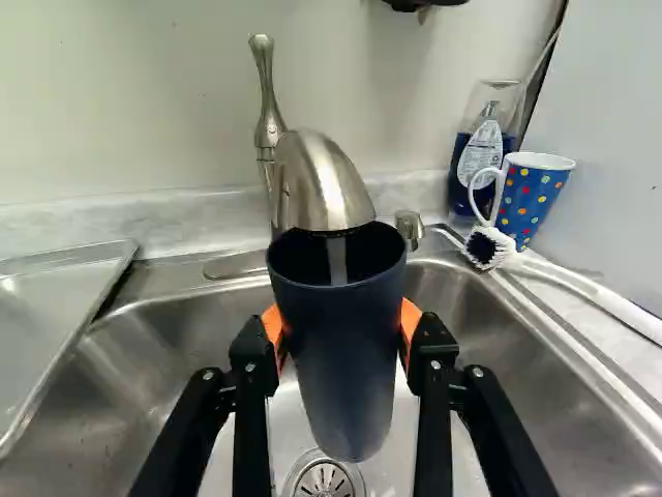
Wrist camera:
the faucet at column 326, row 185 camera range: 0.142 m.
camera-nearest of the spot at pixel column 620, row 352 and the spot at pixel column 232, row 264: The spot at pixel column 620, row 352.
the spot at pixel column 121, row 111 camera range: 0.330 m.
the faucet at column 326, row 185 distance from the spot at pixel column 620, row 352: 0.363 m.
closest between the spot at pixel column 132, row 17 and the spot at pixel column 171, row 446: The spot at pixel column 171, row 446.
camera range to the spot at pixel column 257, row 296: 0.366 m.
